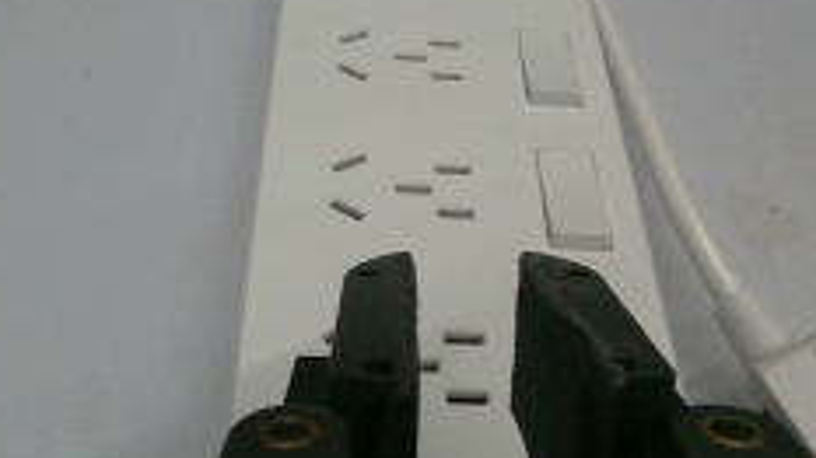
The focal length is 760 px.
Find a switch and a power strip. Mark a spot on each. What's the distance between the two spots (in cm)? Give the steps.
Switch: pixel (576, 211), depth ~ 16.5 cm
Power strip: pixel (446, 159), depth ~ 17.3 cm
Offset in the image plane ~ 3.1 cm
Depth offset = 17.3 - 16.5 = 0.8 cm
Straight-line distance = sqrt(offset in the image plane**2 + depth offset**2) = sqrt(3.1**2 + 0.8**2) = 3.2 cm
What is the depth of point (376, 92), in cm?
18.3
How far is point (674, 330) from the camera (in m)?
0.184
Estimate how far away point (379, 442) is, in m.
0.079
